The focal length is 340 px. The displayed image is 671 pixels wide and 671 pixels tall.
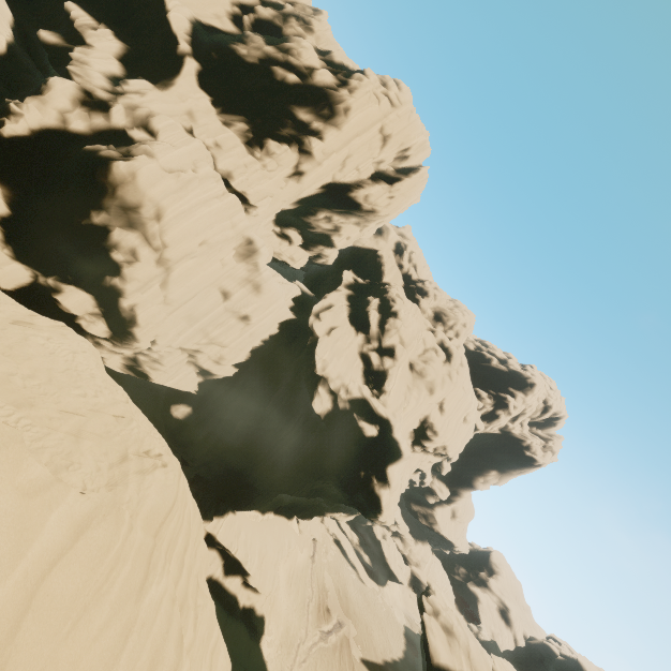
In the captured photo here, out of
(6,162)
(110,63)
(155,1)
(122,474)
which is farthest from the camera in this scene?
(155,1)

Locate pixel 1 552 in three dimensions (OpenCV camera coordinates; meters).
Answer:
(-4.07, 2.65, 4.16)

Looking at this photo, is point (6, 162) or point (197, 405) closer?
point (6, 162)

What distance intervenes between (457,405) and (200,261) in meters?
33.4

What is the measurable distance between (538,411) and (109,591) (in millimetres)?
69573

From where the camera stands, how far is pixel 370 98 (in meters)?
30.0

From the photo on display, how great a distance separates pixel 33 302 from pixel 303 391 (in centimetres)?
2223

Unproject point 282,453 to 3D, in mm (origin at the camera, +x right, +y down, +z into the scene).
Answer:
(-4898, 10953, 31601)

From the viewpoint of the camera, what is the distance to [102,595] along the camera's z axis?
22.2 ft

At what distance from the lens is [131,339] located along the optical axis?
83.7 ft

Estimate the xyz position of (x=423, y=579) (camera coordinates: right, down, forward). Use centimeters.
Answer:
(1754, 4835, 6754)

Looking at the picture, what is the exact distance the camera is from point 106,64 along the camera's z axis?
2452 cm

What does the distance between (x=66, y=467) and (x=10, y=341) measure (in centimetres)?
659

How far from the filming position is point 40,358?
12104mm

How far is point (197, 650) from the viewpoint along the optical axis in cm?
1097

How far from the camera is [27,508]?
4891 mm

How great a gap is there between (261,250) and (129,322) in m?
11.1

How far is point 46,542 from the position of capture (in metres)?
5.21

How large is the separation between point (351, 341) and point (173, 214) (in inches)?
846

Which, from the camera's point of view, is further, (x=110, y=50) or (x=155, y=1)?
(x=155, y=1)

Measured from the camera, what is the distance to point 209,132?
2610cm

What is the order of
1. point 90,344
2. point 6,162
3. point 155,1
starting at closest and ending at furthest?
point 90,344 < point 6,162 < point 155,1

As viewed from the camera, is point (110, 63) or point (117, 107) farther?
point (110, 63)
